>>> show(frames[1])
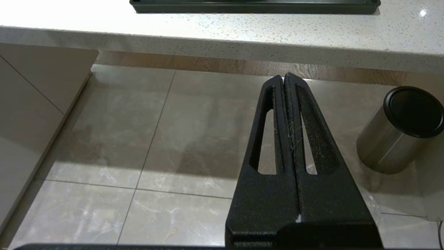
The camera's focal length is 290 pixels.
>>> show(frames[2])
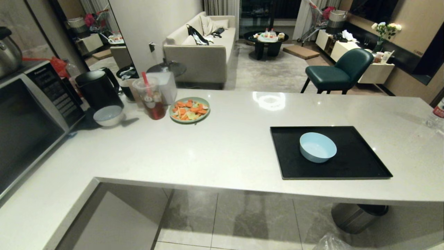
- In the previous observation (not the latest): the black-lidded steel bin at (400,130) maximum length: 37 cm.
